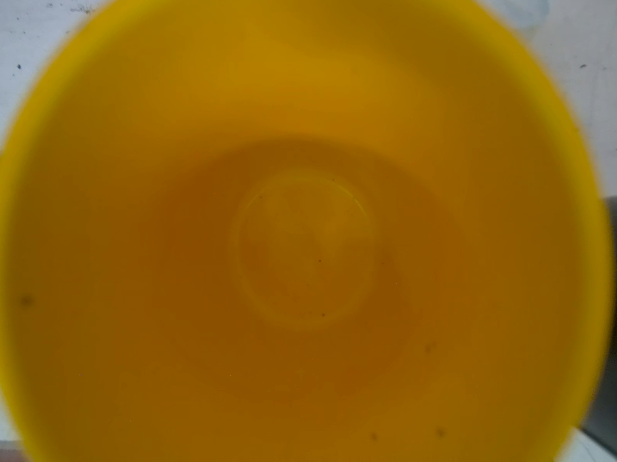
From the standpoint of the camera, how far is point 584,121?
0.146 m

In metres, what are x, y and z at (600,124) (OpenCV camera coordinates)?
(0.157, -0.053, 0.146)

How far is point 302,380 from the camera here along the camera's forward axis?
0.089m

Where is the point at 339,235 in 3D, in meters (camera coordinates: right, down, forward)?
(0.014, 0.003, 0.121)

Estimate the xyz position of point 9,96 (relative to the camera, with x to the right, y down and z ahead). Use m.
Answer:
(-0.181, -0.076, 0.158)

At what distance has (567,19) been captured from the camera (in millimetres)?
147

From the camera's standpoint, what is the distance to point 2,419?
15.5 cm

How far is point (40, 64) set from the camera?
158 mm

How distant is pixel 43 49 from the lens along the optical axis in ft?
0.517

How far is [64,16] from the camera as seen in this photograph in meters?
0.157

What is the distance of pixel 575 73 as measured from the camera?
14.7cm

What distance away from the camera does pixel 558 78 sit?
0.147m
